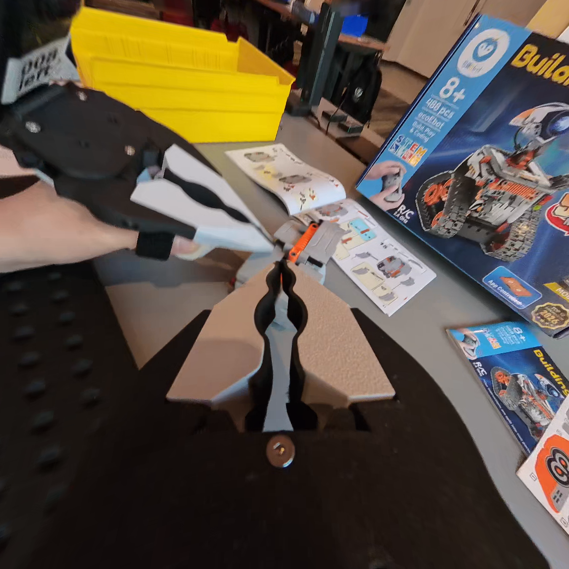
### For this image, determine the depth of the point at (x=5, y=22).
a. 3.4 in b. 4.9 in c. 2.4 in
a

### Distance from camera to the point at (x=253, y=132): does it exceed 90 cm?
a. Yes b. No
b

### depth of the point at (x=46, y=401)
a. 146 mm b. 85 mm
a

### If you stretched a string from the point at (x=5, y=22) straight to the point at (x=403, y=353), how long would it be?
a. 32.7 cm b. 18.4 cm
b

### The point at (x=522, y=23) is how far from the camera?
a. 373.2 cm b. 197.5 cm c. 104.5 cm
a

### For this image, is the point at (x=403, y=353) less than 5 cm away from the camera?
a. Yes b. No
b

